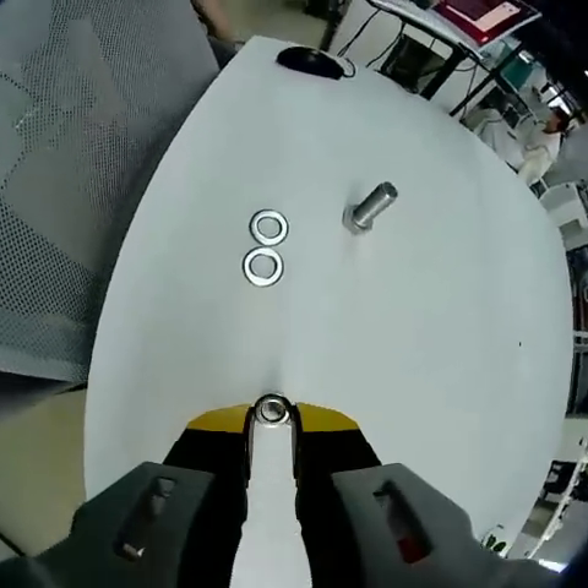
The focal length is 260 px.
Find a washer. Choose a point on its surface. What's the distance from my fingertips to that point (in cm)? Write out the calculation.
Where the fingertips would meet: at (283, 397), depth ≈ 12.8 cm
Washer: at (262, 251), depth ≈ 23.0 cm
Ahead = object depth - fingertip depth = 23.0 - 12.8 = 10.2 cm
Right of the fingertips ≈ -1.1 cm
Down from the fingertips ≈ -9.1 cm
Total distance = √(ahead² + right² + down²) = √(10.2² + (-1.1)² + (-9.1)²) = 13.7 cm
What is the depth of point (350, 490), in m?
0.048
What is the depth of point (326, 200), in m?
0.253
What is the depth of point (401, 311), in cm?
24.2
